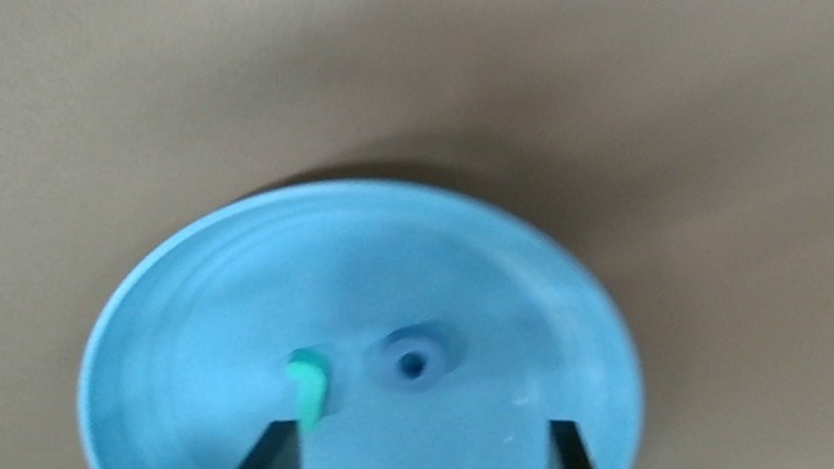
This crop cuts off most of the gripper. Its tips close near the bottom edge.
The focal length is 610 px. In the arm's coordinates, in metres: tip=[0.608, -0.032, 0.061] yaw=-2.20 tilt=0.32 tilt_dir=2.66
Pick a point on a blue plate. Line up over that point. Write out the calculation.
Blue plate: pixel (162, 307)
Where the gripper would land: (424, 322)
Error right in the picture ~ -0.089 m
Error up in the picture ~ 0.015 m
Picture right, in the arm's axes = (cos(yaw), sin(yaw)) = (cos(-2.20), sin(-2.20)) = (-0.589, -0.808)
Picture up, in the arm's axes = (-sin(yaw), cos(yaw)) = (0.808, -0.589)
Move = error right * picture right + error up * picture up = -0.089 * (-0.589, -0.808) + 0.015 * (0.808, -0.589) = (0.065, 0.063) m
New position = tip + move = (0.608, -0.032) + (0.065, 0.063) = (0.673, 0.031) m
Distance to move = sqrt(0.065**2 + 0.063**2) = 0.091 m
Lined up before the move (within 0.02 m)? 0.091 >= 0.02, so no
